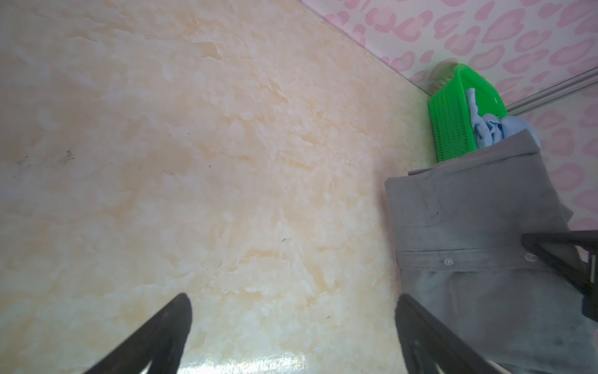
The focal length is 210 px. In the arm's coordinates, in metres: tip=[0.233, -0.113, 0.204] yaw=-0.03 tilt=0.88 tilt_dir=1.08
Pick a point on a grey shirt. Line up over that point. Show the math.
Grey shirt: pixel (469, 226)
Spot straight below the gripper: (214, 276)
Offset right in the image: about 0.332 m
Offset up in the image: about 0.058 m
Image right, in the arm's axes = (cos(yaw), sin(yaw)) = (cos(-0.03), sin(-0.03)) = (1.000, -0.030)
Image up, in the arm's axes = (-sin(yaw), cos(yaw)) = (0.030, 1.000)
Move = offset right * image right + offset up * image up = 0.332 * (1.000, -0.030) + 0.058 * (0.030, 1.000) = (0.334, 0.048) m
New position = tip + move = (0.233, -0.113) + (0.334, 0.048) = (0.567, -0.065) m
Distance to move = sqrt(0.334^2 + 0.048^2) = 0.337 m
Already lined up (within 0.02 m)? 0.337 >= 0.02, so no
